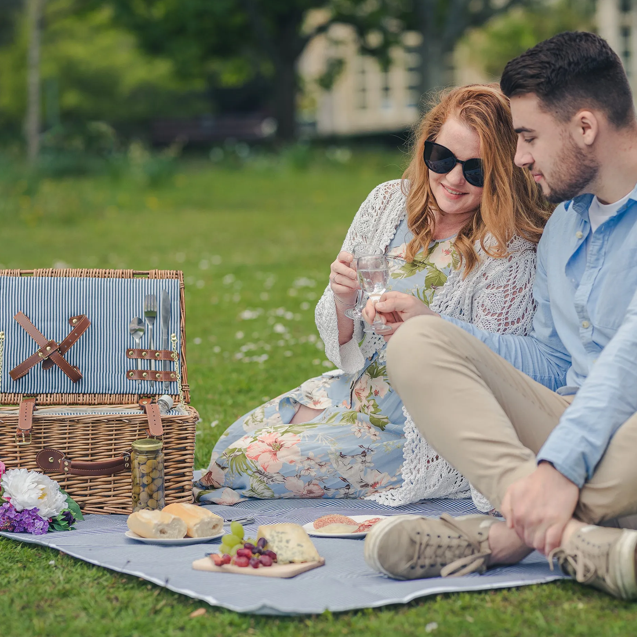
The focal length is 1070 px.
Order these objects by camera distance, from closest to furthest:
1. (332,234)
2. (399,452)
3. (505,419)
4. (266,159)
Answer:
(505,419), (399,452), (332,234), (266,159)

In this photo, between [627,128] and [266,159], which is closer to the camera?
[627,128]

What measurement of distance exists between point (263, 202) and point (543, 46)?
1306 centimetres

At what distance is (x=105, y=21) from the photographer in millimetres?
27979

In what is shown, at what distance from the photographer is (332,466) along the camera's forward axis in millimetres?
3975

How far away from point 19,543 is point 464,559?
58.1 inches

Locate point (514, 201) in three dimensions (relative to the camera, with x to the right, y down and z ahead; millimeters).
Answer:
(687, -408, 3726)

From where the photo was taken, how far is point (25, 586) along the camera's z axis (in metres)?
3.15

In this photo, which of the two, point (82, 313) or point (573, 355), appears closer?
point (573, 355)

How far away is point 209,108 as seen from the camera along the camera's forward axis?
41322mm

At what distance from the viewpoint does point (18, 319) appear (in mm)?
3961

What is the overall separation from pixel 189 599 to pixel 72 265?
747 cm

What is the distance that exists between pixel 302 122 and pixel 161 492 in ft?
142

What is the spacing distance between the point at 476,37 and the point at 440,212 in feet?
129

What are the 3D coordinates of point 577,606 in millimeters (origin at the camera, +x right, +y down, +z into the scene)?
(681, 757, 2808)

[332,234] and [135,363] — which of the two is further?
[332,234]

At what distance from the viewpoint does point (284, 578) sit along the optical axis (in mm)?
3107

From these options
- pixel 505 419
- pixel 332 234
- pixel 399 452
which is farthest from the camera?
pixel 332 234

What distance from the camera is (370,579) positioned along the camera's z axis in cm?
306

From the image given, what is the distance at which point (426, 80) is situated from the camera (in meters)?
24.6

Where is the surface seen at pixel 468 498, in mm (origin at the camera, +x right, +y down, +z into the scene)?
(551, 663, 3930)

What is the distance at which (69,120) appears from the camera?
39006 mm

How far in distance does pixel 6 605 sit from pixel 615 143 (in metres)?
2.20
